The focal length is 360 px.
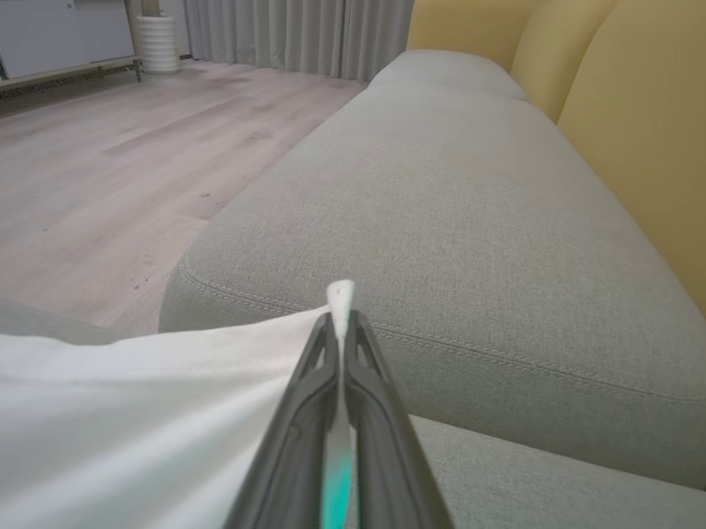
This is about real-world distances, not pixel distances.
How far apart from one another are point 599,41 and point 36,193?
1.679m

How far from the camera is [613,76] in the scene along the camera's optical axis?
83.0cm

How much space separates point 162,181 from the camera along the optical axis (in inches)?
49.37

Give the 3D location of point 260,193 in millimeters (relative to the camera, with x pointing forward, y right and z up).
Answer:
(461, -116, 89)

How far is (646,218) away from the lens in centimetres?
55.2

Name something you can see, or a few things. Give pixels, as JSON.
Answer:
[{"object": "garment", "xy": [86, 411]}]

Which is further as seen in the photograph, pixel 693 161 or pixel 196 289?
pixel 693 161

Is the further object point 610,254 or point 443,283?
point 610,254

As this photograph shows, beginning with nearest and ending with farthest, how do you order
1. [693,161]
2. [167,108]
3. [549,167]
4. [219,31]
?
[693,161]
[549,167]
[167,108]
[219,31]

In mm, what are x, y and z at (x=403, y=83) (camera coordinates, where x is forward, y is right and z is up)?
(1117, 147, 533)

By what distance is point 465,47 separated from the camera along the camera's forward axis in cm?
211.9

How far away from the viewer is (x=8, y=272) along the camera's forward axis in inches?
31.24

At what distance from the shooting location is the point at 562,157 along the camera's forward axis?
677mm

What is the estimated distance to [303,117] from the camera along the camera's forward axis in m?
2.061

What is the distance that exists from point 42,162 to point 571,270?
5.562ft

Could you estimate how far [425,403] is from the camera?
30.0 centimetres

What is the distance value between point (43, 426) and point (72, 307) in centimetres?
72.0

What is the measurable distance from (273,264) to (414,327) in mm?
143
